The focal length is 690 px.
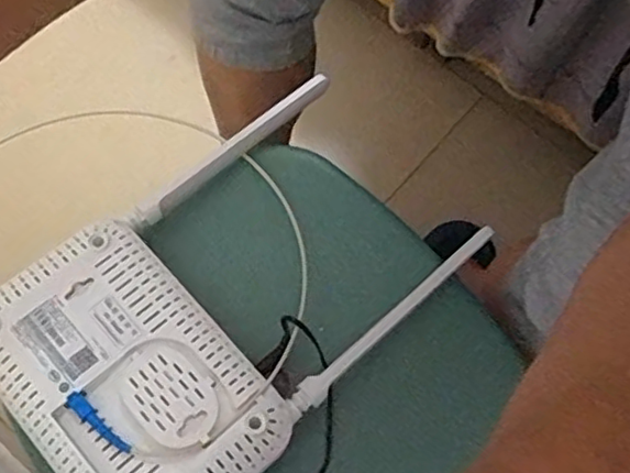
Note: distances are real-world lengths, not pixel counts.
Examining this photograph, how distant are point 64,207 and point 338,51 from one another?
461 mm

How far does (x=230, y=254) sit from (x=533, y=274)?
0.199m

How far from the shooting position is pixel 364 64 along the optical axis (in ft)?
3.432

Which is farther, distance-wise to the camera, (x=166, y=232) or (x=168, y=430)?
(x=166, y=232)

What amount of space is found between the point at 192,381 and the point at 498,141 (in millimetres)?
727

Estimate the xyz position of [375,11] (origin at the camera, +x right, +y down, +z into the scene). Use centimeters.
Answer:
(8.9, -33.3, 105.4)

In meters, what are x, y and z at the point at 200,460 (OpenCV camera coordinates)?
(-0.062, 0.121, 0.363)

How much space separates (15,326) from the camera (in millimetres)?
384

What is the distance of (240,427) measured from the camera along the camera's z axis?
1.223 ft

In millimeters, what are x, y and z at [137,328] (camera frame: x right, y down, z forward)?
(-102, 53, 392)

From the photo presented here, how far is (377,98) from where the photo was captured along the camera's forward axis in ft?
3.396

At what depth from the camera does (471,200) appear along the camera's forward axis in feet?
3.131

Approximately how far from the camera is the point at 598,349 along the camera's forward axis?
258mm

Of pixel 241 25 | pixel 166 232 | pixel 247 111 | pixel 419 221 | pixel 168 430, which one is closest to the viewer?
pixel 168 430

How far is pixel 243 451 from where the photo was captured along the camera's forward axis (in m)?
0.371

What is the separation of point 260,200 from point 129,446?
18.7 centimetres

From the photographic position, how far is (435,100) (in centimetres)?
103.3

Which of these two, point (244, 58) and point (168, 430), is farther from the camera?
point (244, 58)

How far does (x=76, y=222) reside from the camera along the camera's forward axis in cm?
95.5

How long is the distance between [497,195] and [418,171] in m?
0.114

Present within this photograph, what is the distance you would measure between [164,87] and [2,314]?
0.668m

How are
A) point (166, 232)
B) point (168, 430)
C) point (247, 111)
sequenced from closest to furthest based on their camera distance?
point (168, 430) → point (166, 232) → point (247, 111)

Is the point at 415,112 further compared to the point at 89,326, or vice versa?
the point at 415,112
